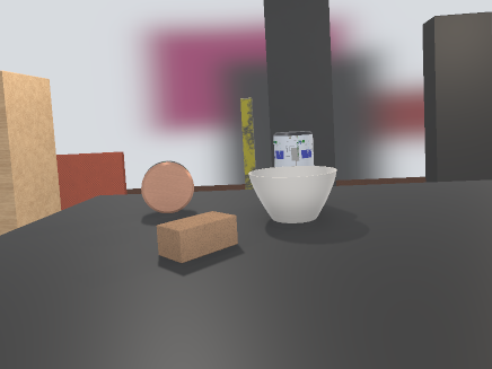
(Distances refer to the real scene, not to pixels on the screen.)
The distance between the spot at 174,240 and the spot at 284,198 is 17cm.
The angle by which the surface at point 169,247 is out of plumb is 0 degrees.
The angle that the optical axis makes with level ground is 9 degrees.
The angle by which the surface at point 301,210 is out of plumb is 29 degrees.
